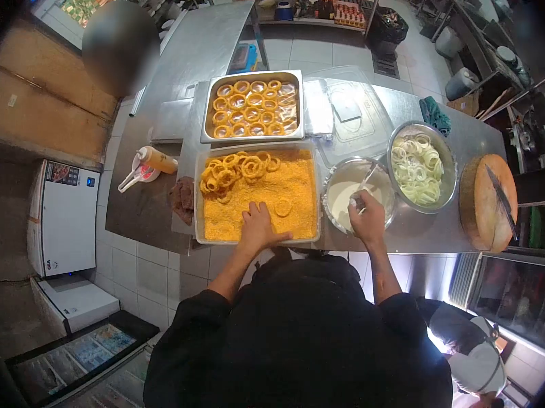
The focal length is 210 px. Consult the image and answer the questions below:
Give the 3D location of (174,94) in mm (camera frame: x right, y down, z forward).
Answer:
(-462, -516, 804)

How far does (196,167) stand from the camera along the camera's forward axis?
0.60 meters

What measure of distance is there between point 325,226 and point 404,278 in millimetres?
1282

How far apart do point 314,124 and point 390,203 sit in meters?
0.33

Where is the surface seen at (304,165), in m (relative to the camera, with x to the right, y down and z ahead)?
(0.096, -0.116, 0.611)

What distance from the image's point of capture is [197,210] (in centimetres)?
60.3

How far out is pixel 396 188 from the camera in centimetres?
48.9

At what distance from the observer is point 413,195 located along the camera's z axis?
53.5 cm

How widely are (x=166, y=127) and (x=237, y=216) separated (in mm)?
504

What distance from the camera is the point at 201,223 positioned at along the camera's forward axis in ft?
2.04

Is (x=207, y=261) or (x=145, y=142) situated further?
(x=207, y=261)

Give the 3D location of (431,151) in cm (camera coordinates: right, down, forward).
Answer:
(52.4, -17.3, 52.3)

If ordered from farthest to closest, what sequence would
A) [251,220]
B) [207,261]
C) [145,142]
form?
[207,261]
[145,142]
[251,220]

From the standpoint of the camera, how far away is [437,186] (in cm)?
51.5

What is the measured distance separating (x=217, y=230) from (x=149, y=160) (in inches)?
13.03

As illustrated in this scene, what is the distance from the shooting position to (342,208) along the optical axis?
57.5 centimetres

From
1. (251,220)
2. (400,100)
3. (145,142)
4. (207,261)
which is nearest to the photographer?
(251,220)

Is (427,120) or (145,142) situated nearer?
(427,120)

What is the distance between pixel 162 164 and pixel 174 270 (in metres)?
1.23

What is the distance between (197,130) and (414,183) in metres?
0.76

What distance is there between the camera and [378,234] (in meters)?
0.45

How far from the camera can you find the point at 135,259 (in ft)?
5.21

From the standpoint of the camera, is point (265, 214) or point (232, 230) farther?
point (232, 230)
